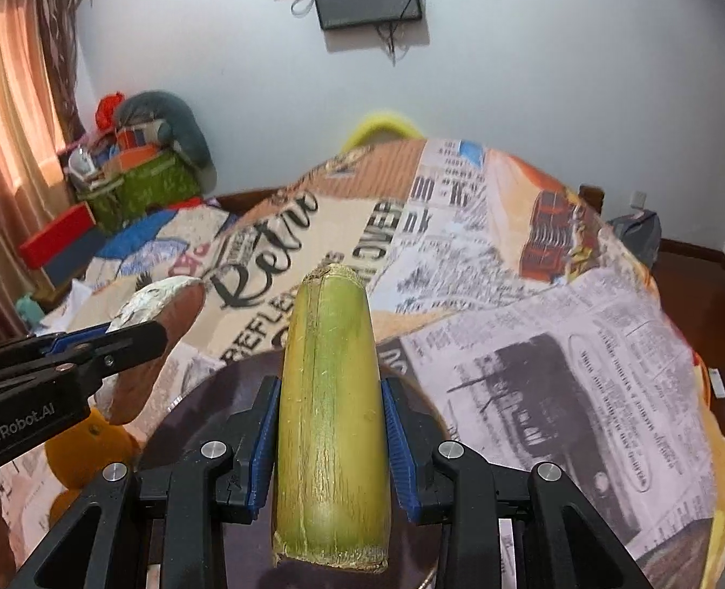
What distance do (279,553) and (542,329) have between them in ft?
0.78

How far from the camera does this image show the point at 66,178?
3.790ft

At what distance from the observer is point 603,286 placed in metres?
0.28

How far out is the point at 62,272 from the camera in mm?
729

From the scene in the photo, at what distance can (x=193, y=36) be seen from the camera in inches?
42.30

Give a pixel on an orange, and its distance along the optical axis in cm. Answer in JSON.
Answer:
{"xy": [79, 456], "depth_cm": 12.8}

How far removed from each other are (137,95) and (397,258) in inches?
65.95

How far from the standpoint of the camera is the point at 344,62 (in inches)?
44.44

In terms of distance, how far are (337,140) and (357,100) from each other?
0.21m

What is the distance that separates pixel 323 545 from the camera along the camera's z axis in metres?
0.07

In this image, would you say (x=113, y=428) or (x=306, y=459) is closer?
(x=306, y=459)

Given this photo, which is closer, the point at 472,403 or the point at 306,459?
the point at 306,459

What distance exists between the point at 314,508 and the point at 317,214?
1.448 ft

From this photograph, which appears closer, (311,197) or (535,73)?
(311,197)

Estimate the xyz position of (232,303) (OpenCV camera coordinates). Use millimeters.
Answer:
(-131, 9, 321)

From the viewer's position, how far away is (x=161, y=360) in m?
0.15

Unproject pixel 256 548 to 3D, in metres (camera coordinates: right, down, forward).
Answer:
(-0.052, 0.134, 0.131)

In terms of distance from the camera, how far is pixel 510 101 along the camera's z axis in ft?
3.59
